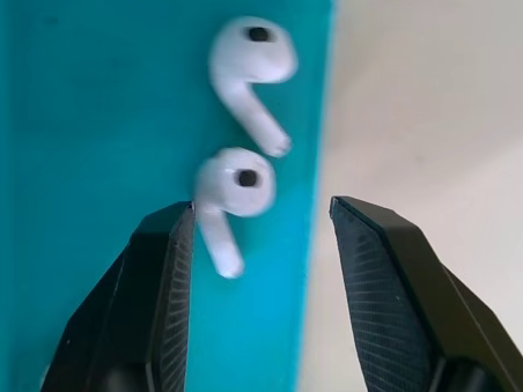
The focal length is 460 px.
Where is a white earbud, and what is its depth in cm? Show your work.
Pixel: (251, 49)
Edge pixels: (248, 132), (256, 19)
Size in the image = √((256 - 248)² + (132 - 19)²) = 113 px
True size ≈ 2.6 cm
Depth = focal length × true size / size in the image = 460 × 2.6 / 113 = 10.6 cm
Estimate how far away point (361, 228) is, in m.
0.084
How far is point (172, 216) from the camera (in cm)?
8.3
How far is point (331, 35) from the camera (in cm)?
11.9
